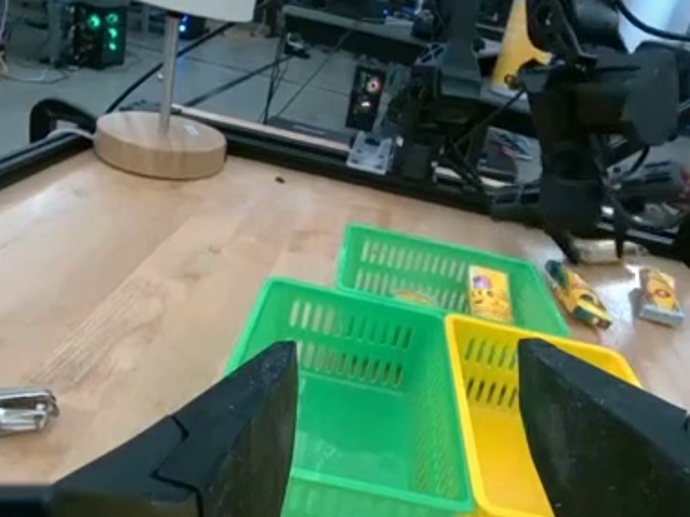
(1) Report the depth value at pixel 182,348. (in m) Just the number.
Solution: 0.371
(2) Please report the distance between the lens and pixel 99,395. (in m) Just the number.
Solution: 0.319
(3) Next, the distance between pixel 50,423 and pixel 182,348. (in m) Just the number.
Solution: 0.094
